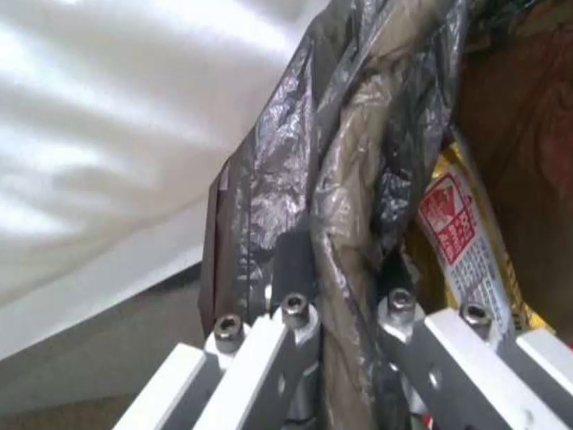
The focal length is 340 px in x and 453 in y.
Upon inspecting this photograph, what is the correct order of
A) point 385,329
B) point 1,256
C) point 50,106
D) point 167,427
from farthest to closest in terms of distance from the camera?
1. point 1,256
2. point 50,106
3. point 385,329
4. point 167,427

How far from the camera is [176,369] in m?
0.083

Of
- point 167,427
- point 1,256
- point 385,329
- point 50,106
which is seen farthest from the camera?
point 1,256

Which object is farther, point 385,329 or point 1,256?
point 1,256

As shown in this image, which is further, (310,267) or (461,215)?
(461,215)

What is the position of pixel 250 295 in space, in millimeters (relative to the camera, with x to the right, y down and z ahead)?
(-15, 25, 139)

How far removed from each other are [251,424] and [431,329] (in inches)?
1.81

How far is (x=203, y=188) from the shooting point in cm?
23.9

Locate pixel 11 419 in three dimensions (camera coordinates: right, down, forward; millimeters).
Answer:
(-389, 217, 494)

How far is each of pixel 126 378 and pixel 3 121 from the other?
393 mm

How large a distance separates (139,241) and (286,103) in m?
0.169

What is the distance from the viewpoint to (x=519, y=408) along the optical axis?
0.204ft

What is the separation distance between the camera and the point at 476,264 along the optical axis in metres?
0.183

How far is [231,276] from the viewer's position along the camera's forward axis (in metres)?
0.146

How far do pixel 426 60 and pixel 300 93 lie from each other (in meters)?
0.050

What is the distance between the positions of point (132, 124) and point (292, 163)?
0.322 feet

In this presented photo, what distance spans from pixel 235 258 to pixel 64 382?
0.452 m

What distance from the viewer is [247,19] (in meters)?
0.176

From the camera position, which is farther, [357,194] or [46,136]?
[46,136]

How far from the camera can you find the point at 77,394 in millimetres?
492

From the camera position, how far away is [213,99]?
0.635 ft

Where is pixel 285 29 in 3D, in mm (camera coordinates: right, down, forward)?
(-1, -76, 185)

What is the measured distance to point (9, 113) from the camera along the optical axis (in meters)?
0.161
